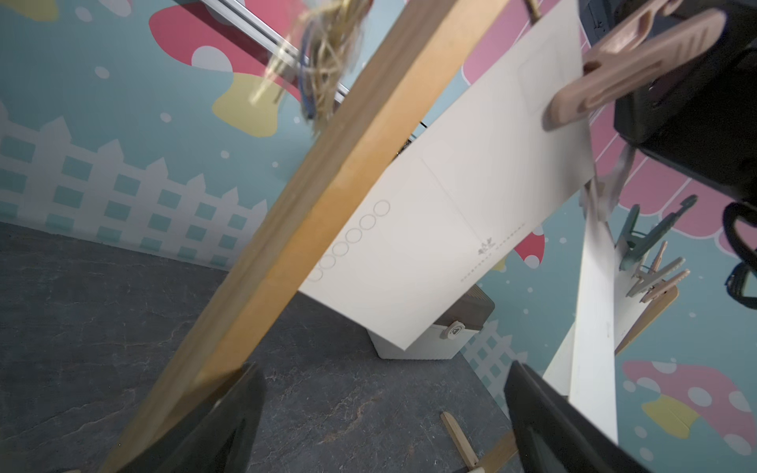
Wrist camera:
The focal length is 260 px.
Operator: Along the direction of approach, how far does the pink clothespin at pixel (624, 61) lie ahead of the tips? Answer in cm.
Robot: 6.2
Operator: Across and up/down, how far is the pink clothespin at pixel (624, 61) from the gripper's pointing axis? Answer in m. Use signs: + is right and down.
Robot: (0.098, -0.097)
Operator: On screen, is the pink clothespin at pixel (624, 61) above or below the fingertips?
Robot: above
